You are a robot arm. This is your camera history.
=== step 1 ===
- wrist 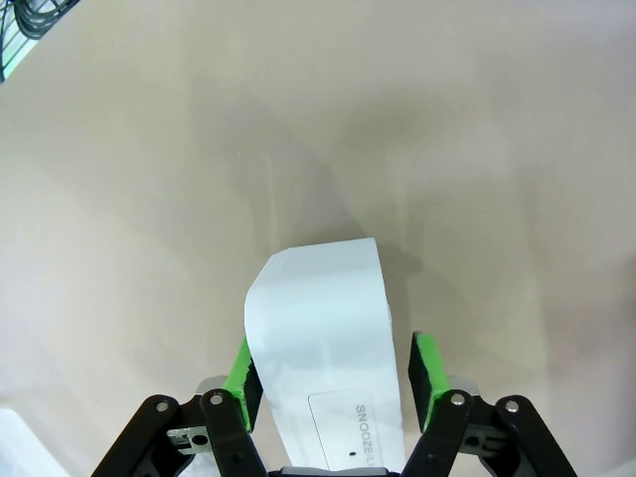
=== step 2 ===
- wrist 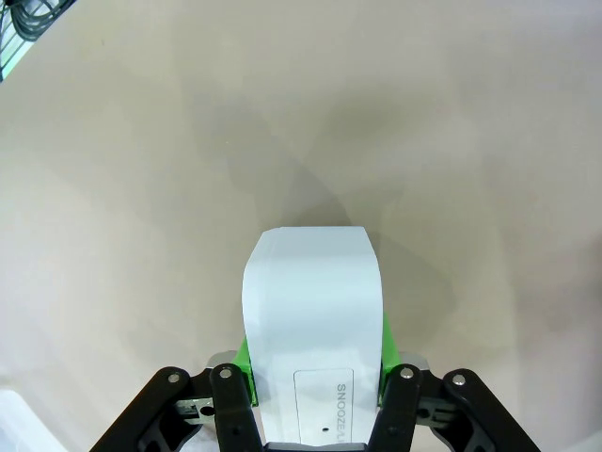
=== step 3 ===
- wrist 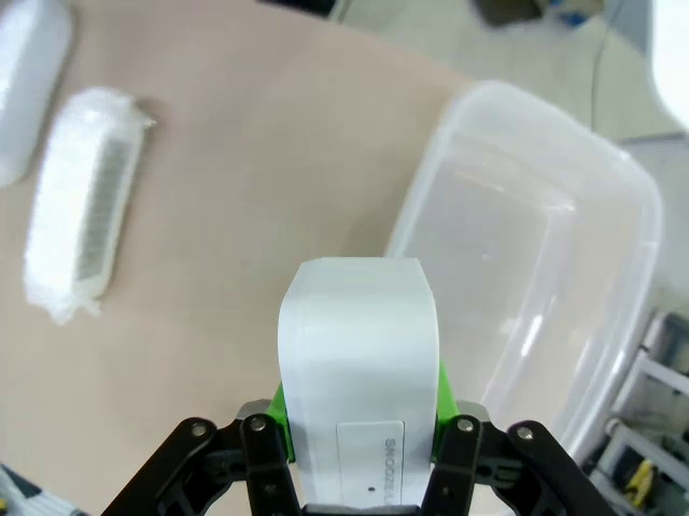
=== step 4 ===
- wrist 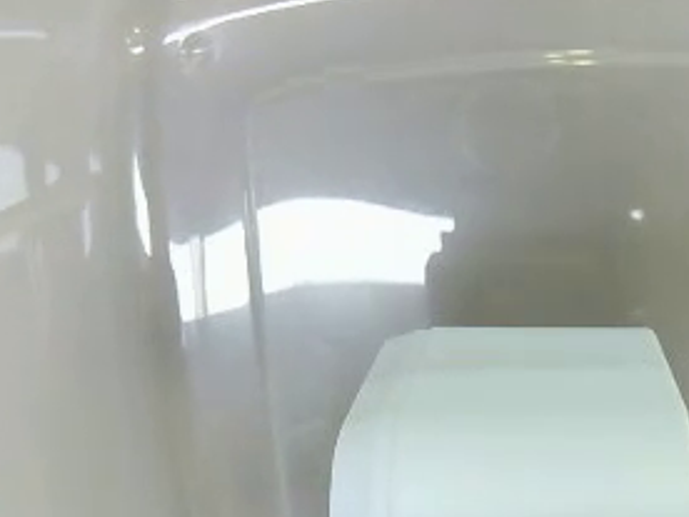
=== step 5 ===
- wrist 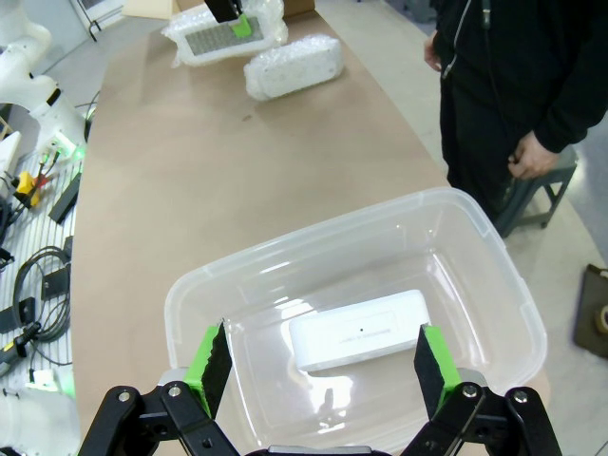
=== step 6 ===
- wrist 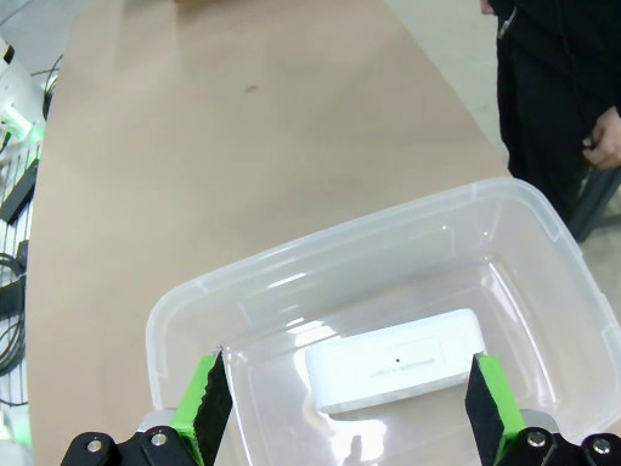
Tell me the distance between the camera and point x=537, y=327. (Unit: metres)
0.352
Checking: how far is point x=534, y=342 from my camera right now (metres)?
0.351
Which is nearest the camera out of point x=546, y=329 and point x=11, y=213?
point x=546, y=329
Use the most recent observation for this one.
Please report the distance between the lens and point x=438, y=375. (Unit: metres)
0.294
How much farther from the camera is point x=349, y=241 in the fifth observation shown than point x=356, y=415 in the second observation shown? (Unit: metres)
0.240
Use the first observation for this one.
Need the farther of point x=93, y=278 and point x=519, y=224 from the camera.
point x=93, y=278
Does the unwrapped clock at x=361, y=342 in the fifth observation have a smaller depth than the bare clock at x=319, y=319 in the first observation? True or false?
false
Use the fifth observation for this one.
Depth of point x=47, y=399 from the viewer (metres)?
0.449
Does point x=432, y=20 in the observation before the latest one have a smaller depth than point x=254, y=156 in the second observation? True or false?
false
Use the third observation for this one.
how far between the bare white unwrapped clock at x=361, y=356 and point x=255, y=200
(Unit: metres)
0.238
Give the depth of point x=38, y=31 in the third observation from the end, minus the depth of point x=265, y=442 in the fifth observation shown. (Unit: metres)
-0.169
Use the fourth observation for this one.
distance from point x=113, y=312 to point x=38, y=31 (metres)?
0.063
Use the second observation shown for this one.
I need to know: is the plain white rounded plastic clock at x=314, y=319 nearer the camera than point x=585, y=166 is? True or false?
true
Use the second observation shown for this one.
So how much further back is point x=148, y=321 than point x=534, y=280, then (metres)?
0.041
